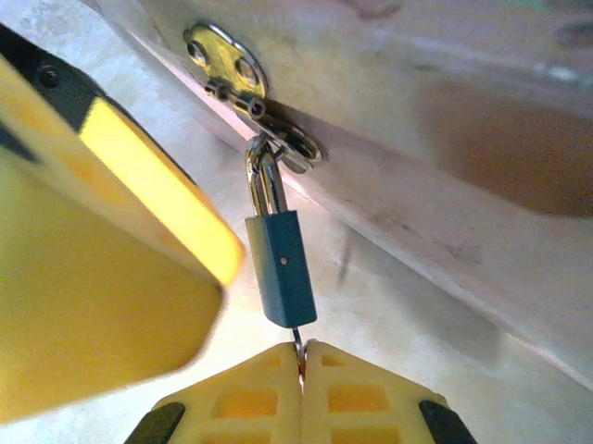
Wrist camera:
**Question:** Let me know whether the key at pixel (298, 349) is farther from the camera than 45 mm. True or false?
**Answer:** True

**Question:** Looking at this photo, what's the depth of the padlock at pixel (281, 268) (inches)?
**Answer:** 3.3 in

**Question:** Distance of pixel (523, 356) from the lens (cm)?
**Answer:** 9.1 cm

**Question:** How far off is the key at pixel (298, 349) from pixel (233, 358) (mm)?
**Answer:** 43 mm

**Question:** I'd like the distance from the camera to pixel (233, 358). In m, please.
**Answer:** 0.121 m

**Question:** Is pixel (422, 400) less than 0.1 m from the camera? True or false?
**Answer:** True

